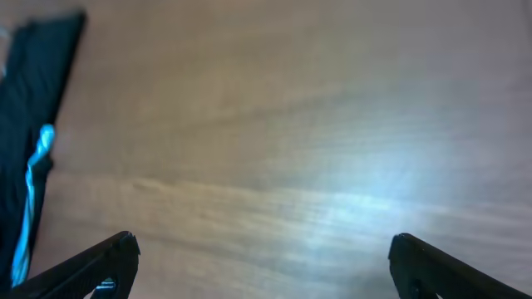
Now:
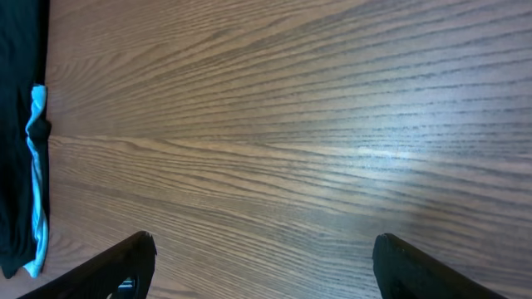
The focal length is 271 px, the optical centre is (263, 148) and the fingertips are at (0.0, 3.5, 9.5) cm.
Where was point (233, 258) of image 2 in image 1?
[227, 287]
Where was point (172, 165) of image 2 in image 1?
[176, 204]
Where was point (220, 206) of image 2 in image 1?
[218, 240]
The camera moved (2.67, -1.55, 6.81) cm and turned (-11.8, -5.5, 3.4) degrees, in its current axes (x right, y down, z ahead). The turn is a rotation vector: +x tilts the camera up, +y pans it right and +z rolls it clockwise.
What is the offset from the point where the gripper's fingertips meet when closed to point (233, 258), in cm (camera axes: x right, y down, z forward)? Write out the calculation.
Match in image 1: (227, 287)
Lens distortion: small
Corrected for the turn = (227, 287) rotated by (11.8, 5.5, -3.4) degrees = (261, 223)
Disparity in y = 223 - 258 = -35 px
Pixels from centre = 223 - 148 = 75 px
Depth = (focal length * move down - pixels from centre * move ahead) / disparity = (271 * (-1.55) - 75 * 6.81) / (-35) = (-420.05 - 510.75) / (-35) = -930.8 / (-35) = 26.6 cm
Right of the camera = (x - centre x) * depth / focal length = (233 - 263) * 26.6 / 271 = -2.9 cm
Down from the camera = (y - centre y) * depth / focal length = (258 - 148) * 26.6 / 271 = 10.8 cm
From the fingertips = (right, down, depth) - fingertips = (-2.9, 10.8, 26.6) - (0.0, 3.5, 9.5) = (-2.9, 7.3, 17.1) cm
Is that point where the fingertips would close? no
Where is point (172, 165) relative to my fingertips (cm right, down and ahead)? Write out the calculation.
Match in image 1: (176, 204)
Lens distortion: small
Corrected for the turn = (176, 204) rotated by (11.8, 5.5, -3.4) degrees = (207, 151)
Disparity in x = 207 - 172 = 35 px
Pixels from centre = 207 - 263 = -56 px
Depth = (focal length * move right - pixels from centre * move ahead) / disparity = (271 * 2.67 - (-56) * 6.81) / 35 = (723.57 - (-381.36)) / 35 = 1104.93 / 35 = 31.6 cm
Right of the camera = (x - centre x) * depth / focal length = (172 - 263) * 31.6 / 271 = -10.6 cm
Down from the camera = (y - centre y) * depth / focal length = (165 - 148) * 31.6 / 271 = 2.0 cm
From the fingertips = (right, down, depth) - fingertips = (-10.6, 2.0, 31.6) - (0.0, 3.5, 9.5) = (-10.6, -1.5, 22.1) cm
Is that point where the fingertips would close? no
